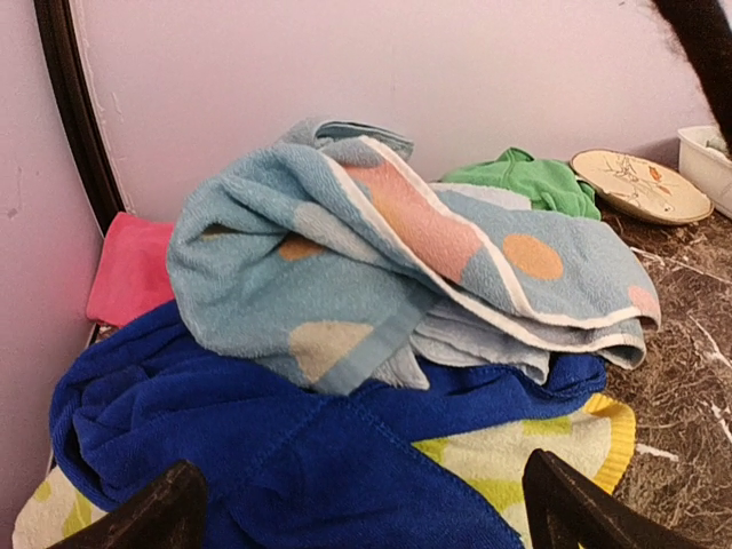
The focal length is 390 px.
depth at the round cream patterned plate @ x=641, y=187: 411 mm
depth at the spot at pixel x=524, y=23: 388 mm
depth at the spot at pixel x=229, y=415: 149 mm
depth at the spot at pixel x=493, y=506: 155 mm
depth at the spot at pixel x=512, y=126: 469 mm
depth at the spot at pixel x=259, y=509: 139 mm
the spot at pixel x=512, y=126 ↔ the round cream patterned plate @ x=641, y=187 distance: 192 mm
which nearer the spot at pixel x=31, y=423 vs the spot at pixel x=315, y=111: the spot at pixel x=31, y=423
